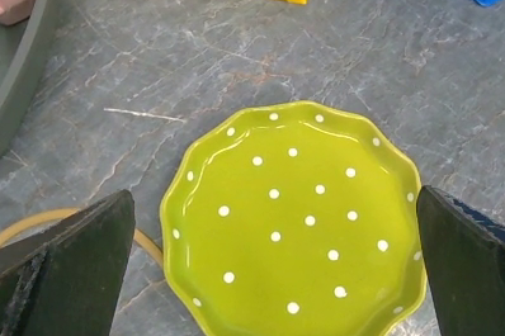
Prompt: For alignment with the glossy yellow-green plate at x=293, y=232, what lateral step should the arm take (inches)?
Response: 0.4 in right.

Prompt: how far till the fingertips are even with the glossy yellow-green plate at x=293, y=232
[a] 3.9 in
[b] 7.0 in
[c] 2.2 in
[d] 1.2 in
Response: a

